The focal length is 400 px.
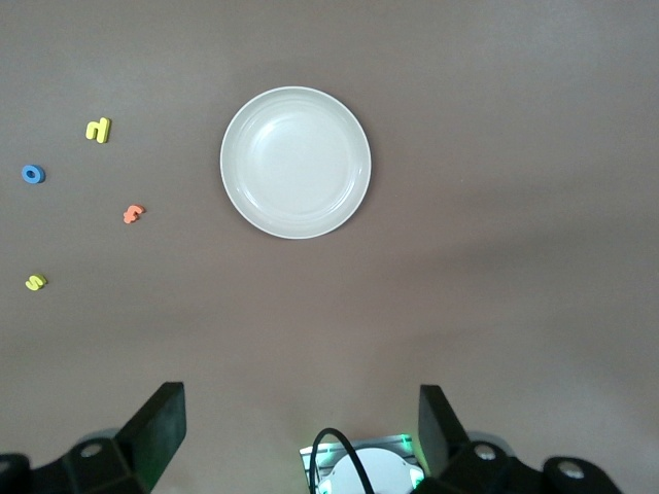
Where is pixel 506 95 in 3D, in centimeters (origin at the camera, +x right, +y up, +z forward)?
(23.0, 20.3, 52.3)

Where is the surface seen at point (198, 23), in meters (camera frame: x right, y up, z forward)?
(-0.168, 0.282, 0.494)

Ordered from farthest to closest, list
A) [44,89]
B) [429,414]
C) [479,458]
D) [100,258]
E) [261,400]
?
[261,400] → [100,258] → [44,89] → [429,414] → [479,458]

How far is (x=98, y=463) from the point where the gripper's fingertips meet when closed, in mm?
80

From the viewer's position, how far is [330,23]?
19.51 inches

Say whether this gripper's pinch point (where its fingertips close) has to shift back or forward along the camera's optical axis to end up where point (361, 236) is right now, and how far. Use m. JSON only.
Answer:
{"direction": "forward", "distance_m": 0.416}

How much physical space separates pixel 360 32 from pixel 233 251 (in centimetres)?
34.3

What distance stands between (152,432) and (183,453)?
683 millimetres

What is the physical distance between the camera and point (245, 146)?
53.3 centimetres

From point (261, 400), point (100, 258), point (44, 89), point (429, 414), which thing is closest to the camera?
point (429, 414)

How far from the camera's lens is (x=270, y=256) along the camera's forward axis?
589 millimetres

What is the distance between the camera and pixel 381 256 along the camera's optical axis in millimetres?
590

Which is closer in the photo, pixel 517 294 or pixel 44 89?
pixel 44 89

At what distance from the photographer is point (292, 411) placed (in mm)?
673

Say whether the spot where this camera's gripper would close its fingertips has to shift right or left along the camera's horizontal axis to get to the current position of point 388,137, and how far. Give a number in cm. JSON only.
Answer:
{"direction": "right", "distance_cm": 8.7}

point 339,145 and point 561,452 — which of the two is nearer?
point 339,145

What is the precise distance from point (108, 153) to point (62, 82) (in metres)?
0.101

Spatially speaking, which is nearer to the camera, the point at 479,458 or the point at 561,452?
the point at 479,458

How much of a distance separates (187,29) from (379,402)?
62.0 cm

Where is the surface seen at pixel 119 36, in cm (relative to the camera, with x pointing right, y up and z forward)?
(-26.8, 26.8, 49.8)

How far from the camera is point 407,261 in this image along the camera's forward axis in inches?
23.36

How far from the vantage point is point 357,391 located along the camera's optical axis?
662 mm

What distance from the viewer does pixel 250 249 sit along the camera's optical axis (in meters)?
0.585

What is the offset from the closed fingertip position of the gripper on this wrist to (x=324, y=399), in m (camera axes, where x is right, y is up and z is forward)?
(-0.001, -0.194, 0.502)

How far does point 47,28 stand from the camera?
49.5 cm

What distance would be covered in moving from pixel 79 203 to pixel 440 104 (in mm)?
519

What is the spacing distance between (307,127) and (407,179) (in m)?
0.155
